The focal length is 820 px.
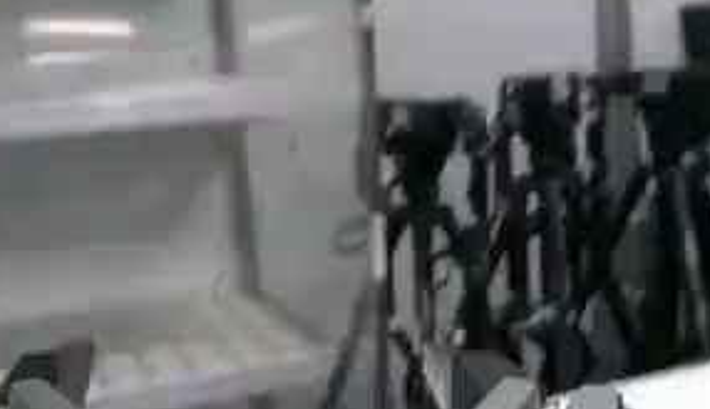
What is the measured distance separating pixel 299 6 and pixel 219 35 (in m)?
0.282

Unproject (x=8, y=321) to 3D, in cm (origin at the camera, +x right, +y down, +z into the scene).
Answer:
(-56.5, 19.2, 127.3)

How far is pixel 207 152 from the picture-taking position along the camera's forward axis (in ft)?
4.596

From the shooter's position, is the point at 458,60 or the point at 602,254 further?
the point at 458,60

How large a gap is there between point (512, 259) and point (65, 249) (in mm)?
738

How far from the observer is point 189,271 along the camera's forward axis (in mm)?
1408

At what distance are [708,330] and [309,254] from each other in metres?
0.779

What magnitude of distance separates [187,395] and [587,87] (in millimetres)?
1066

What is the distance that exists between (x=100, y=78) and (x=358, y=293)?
598mm

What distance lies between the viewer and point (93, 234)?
1.324 m

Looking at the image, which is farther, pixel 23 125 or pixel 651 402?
pixel 23 125

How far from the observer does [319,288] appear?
3.743 ft

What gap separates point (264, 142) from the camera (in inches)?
55.90

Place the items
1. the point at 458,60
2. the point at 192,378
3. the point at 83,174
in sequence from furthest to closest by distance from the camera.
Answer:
the point at 458,60, the point at 83,174, the point at 192,378

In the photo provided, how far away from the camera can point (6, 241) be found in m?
1.260

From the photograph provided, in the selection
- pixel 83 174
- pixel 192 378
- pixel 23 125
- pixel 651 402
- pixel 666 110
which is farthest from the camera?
pixel 666 110

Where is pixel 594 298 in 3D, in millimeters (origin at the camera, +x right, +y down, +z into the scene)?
(443, 177, 1673)

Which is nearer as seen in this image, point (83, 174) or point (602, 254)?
point (83, 174)

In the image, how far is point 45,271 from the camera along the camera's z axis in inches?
50.98

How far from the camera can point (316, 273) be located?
1140 millimetres

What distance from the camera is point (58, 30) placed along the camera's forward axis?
1291mm

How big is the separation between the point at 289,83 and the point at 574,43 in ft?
3.804

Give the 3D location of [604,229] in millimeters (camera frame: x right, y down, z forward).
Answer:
(460, 44, 1663)
